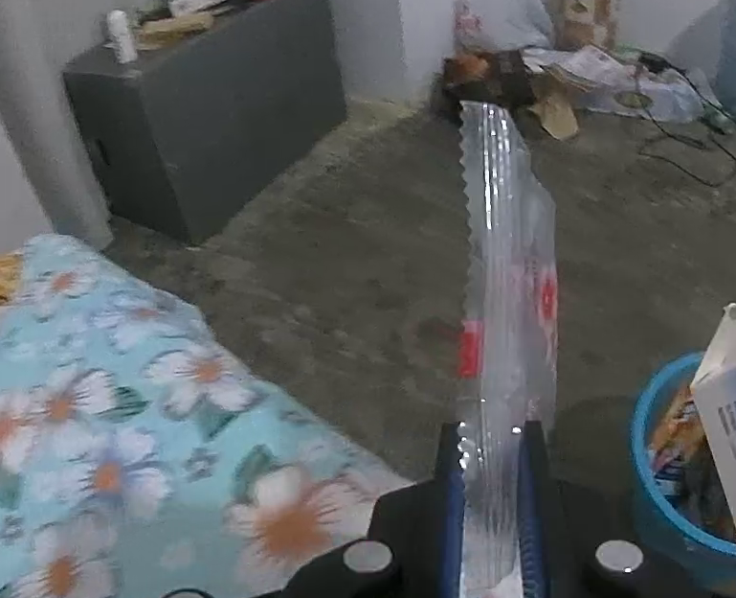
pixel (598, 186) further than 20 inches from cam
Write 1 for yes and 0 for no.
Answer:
1
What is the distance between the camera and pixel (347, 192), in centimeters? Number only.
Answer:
128.1
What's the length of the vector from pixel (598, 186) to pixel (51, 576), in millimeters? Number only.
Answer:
1200
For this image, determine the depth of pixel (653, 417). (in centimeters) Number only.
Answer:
56.8
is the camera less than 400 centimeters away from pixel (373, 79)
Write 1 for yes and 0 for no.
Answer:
1
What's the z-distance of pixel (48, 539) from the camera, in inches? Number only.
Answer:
9.7
